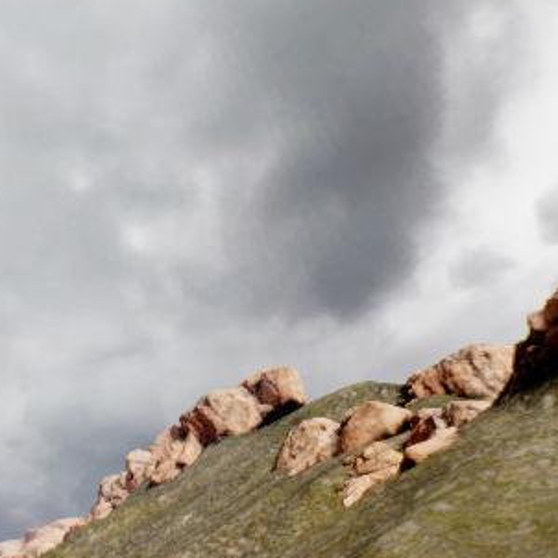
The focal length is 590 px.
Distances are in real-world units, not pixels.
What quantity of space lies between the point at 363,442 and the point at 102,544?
126 ft

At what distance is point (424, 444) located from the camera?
34.4m

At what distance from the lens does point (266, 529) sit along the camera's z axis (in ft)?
166

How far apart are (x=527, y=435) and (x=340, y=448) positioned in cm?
4346

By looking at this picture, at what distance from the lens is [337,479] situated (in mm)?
55630

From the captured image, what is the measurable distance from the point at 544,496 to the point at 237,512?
162 feet

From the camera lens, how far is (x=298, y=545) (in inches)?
1616

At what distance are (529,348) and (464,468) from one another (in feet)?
45.7

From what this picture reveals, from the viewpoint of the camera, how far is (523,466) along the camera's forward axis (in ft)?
75.9

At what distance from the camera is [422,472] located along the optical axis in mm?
30621

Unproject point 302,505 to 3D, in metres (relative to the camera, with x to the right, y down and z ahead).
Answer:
(1.89, 20.83, 52.83)

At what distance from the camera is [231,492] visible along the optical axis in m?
77.9

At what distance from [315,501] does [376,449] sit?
27.8ft

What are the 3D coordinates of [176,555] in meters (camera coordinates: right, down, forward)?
(-10.00, 26.80, 54.79)

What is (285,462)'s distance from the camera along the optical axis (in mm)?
79012

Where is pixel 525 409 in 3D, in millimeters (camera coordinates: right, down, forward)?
(13213, 7296, 32787)

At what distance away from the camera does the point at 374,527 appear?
26.7 meters
